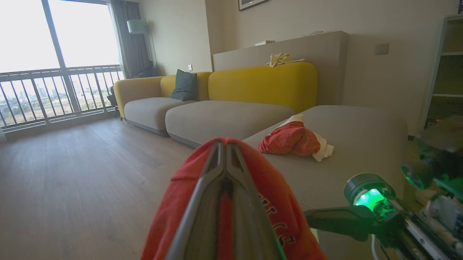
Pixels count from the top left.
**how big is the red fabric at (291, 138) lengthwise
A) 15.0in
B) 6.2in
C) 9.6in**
B

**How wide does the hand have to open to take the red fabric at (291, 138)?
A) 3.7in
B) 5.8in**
A

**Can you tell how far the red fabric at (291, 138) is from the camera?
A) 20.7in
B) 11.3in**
A

